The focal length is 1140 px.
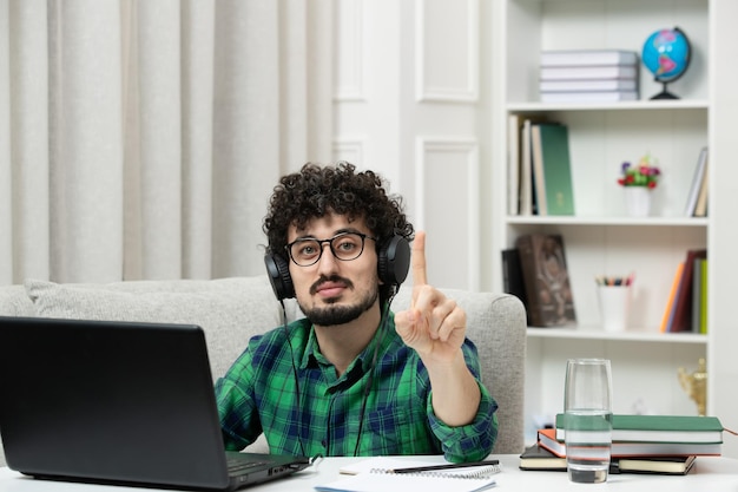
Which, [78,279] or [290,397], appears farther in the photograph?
[78,279]

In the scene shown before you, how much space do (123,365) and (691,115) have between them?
2.75 metres

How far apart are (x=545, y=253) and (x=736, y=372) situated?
28.5 inches

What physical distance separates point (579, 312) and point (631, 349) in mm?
210

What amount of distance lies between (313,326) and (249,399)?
0.16m

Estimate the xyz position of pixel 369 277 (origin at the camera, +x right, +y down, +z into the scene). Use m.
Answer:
(0.00, 0.05, 1.83)

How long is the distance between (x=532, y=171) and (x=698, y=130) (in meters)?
0.55

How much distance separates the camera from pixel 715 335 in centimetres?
336

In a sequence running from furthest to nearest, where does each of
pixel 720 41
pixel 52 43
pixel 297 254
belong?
pixel 720 41
pixel 52 43
pixel 297 254

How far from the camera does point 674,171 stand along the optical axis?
3.69 m

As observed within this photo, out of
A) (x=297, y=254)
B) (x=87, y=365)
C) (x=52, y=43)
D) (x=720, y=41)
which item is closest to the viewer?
(x=87, y=365)

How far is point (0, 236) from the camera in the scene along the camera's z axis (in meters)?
2.43

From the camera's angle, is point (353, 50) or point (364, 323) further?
point (353, 50)

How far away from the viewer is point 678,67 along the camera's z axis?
3.53 m

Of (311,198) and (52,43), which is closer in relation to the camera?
(311,198)

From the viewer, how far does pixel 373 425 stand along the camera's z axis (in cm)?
181

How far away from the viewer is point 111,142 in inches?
105

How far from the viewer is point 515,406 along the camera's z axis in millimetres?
2080

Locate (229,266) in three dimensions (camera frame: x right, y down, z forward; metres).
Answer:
(-0.39, 0.06, 3.22)

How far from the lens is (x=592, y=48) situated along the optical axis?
3793 mm

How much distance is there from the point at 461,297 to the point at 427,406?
443 mm

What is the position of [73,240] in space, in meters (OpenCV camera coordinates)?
(-0.69, -0.01, 2.66)

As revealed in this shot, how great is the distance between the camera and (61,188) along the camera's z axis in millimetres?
2615
